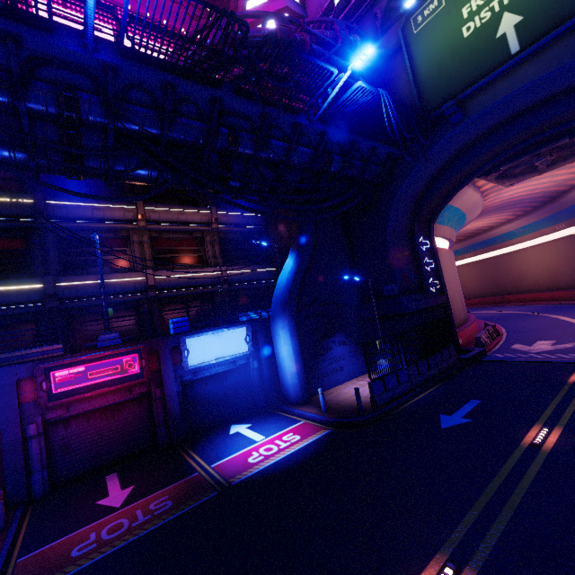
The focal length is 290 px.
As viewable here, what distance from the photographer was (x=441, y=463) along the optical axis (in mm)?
8008

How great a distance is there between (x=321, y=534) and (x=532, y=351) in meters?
17.5

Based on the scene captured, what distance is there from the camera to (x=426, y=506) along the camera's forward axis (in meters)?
6.54

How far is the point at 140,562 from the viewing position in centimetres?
646

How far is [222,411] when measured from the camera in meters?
15.2

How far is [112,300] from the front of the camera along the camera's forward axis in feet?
56.5

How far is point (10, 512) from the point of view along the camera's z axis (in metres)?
9.36

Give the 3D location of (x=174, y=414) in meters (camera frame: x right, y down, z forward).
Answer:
(-5.11, 5.77, 13.04)

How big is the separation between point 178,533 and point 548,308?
4091cm

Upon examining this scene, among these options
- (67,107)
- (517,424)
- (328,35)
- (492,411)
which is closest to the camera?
(67,107)

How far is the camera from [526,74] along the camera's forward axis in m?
11.6

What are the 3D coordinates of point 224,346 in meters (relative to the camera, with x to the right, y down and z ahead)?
(-3.26, 3.03, 14.80)

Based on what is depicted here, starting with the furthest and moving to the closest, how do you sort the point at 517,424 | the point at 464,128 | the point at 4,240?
1. the point at 4,240
2. the point at 464,128
3. the point at 517,424

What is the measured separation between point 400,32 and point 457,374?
18.0 metres

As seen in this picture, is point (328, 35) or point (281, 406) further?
point (328, 35)

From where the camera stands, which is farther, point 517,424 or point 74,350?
point 74,350

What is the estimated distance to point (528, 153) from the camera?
622 inches

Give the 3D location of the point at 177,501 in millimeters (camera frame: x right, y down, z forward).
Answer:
(-3269, 6364, 8539)

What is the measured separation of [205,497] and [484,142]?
1992 centimetres

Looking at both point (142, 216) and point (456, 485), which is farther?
point (142, 216)

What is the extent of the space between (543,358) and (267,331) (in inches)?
585

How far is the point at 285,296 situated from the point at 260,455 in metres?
7.61

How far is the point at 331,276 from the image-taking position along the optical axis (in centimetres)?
1816
